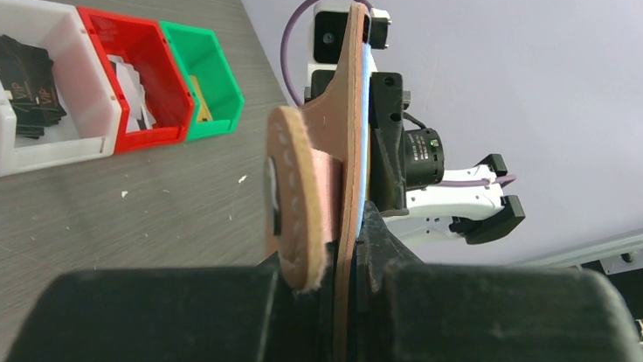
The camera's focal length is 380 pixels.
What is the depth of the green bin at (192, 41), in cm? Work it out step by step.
True size ≈ 18.4 cm
Edge pixels: (194, 27), (218, 134)
Size in pixels = √((218 - 194)² + (134 - 27)²) = 110 px
Distance = focal length · true size / size in pixels = 380 · 18.4 / 110 = 63.6 cm
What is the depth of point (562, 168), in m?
0.804
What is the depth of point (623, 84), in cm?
74.1
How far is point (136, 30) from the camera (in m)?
0.547
